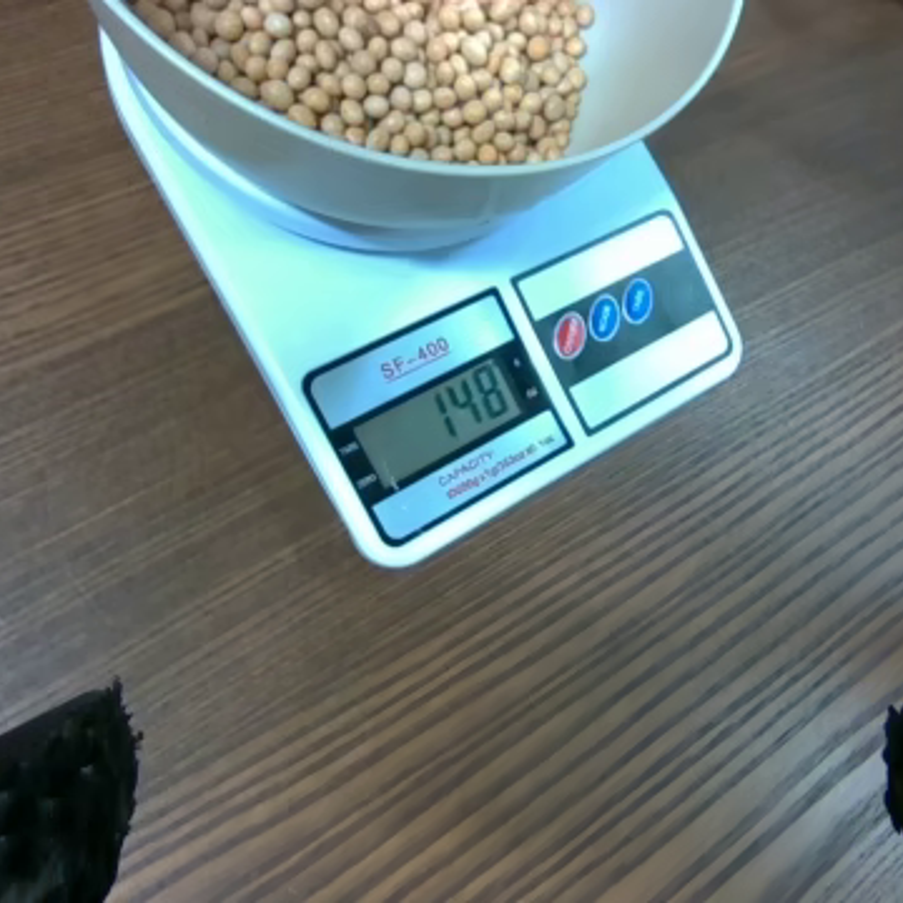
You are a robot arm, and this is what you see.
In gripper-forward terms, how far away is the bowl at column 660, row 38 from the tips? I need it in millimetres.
180 millimetres
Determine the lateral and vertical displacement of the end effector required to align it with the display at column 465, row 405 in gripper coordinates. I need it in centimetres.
1.9 centimetres left, then 2.3 centimetres down
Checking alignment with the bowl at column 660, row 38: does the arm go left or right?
right
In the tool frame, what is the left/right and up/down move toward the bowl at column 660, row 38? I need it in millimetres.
36 millimetres right, then 77 millimetres up
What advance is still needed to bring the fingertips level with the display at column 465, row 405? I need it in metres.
0.156 metres
